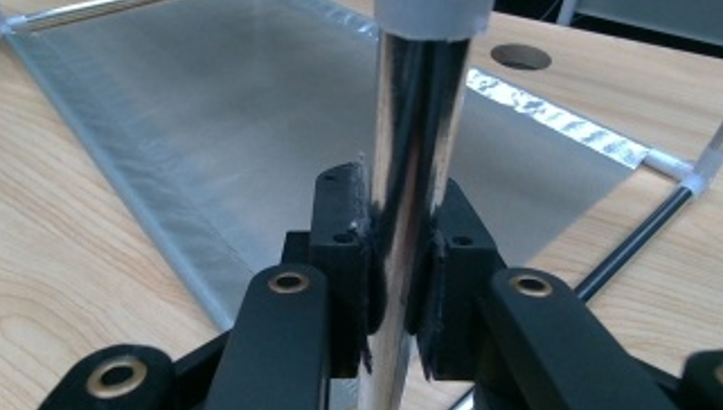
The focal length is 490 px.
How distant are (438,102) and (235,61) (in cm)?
36.1

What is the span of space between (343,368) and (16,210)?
25.8 cm

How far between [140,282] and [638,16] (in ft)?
5.40

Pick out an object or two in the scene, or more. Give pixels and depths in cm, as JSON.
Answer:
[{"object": "rack post", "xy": [417, 147], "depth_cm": 6.9}]

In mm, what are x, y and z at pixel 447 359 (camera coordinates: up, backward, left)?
(-26, -83, -14)

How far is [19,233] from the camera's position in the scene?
247 mm

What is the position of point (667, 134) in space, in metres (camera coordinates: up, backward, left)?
(0.048, -0.333, -0.205)

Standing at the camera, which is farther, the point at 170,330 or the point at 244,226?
the point at 244,226

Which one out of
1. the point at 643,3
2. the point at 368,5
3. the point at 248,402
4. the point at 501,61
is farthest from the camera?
the point at 643,3

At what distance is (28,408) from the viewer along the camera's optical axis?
18.2cm

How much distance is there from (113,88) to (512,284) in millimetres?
365

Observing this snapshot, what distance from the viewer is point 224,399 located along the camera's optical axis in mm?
52

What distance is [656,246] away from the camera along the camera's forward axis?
25.6cm

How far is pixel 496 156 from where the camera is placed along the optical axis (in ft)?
1.01

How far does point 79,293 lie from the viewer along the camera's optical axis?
0.22m

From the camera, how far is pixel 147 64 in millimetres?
385

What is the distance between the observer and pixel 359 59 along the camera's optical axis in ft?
1.31
